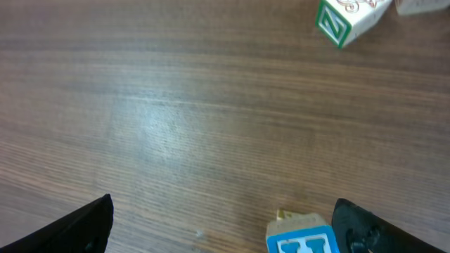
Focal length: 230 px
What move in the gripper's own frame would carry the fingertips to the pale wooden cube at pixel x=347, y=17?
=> right 3.1 inches, up 2.9 inches, forward 3.5 inches
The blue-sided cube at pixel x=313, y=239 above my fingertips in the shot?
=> no
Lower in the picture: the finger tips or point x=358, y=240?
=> point x=358, y=240
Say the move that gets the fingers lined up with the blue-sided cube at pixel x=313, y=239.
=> right 1.6 inches, down 0.7 inches
